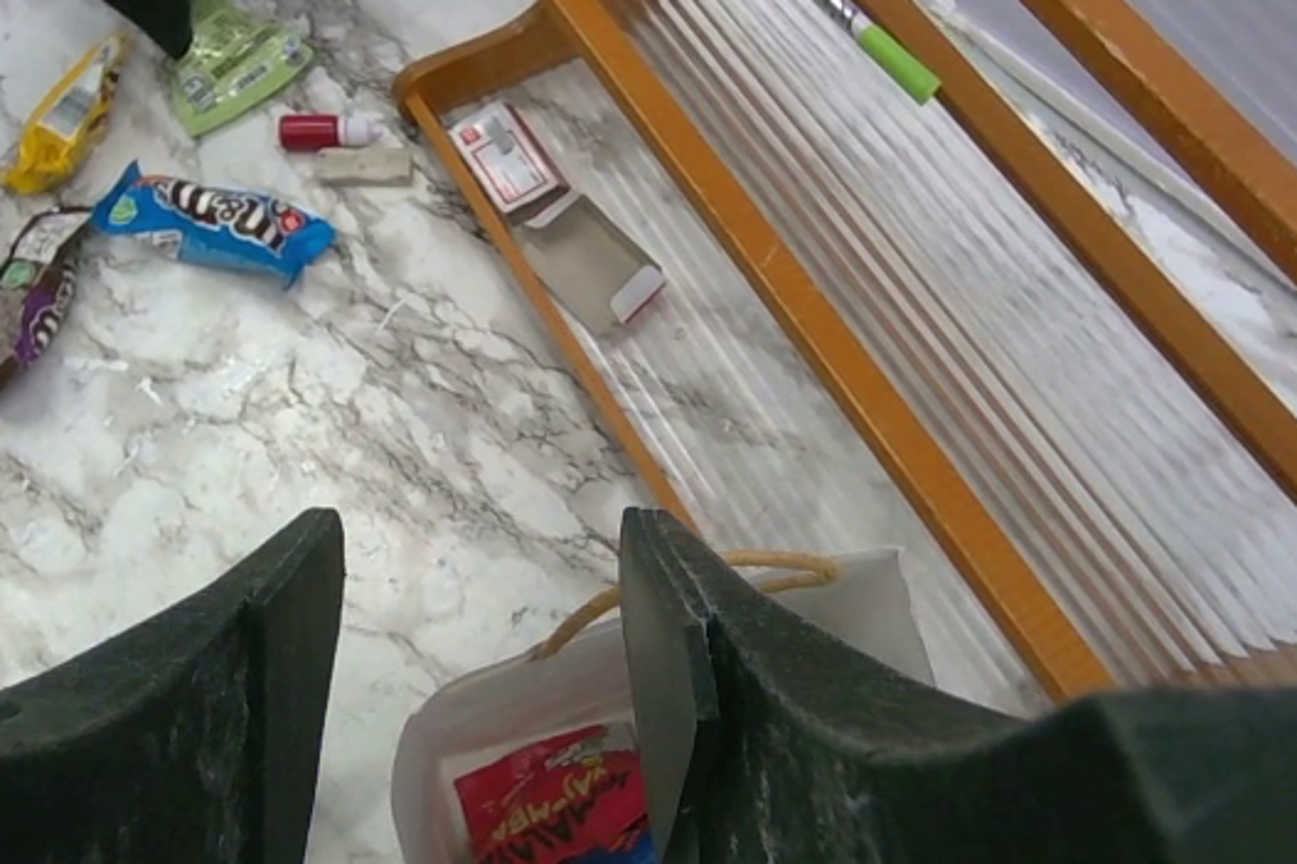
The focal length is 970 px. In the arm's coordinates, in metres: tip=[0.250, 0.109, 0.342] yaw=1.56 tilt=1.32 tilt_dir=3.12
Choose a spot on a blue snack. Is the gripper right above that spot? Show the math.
Blue snack: at (203, 227)
Spot straight below the gripper: (480, 674)
Gap right in the image ~ -0.149 m
Gap up in the image ~ 0.256 m
Image right, in the arm's axes = (cos(yaw), sin(yaw)) = (cos(1.56), sin(1.56)) = (0.011, 1.000)
Image up, in the arm's axes = (-sin(yaw), cos(yaw)) = (-1.000, 0.011)
Move = gap right * image right + gap up * image up = -0.149 * (0.011, 1.000) + 0.256 * (-1.000, 0.011) = (-0.258, -0.146) m
Target = tip + move = (0.250, 0.109) + (-0.258, -0.146) = (-0.008, -0.037) m
Length of the move = sqrt((-0.258)**2 + (-0.146)**2) = 0.296 m
Lined up (within 0.02 m)? 0.296 >= 0.02, so no
